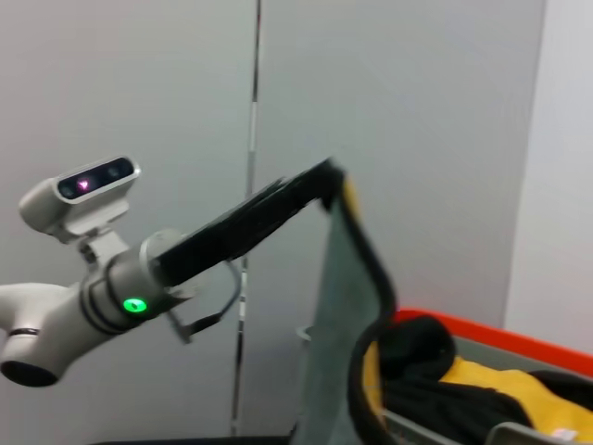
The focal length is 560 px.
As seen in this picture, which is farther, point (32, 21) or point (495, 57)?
point (495, 57)

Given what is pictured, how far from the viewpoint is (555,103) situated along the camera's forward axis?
817 millimetres

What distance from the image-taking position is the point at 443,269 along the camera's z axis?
0.85 meters

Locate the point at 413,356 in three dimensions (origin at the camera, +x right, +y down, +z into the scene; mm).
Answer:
(115, 138, 586)

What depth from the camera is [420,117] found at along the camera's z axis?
2.611ft

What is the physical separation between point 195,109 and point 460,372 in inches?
17.43

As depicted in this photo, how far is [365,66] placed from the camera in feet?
2.49

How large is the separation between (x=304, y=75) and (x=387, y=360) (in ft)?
1.25

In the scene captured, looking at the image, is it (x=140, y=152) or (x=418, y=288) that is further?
(x=418, y=288)

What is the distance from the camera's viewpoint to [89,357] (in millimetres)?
730

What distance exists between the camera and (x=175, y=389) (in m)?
0.76

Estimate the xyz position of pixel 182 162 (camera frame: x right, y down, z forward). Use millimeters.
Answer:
(-154, -78, 718)

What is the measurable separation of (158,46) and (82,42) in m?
0.09

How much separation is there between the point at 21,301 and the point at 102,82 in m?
0.34

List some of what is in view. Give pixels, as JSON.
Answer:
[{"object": "towel", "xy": [338, 307]}]

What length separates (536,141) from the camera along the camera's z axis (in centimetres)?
84.5

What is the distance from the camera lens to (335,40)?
2.433 feet
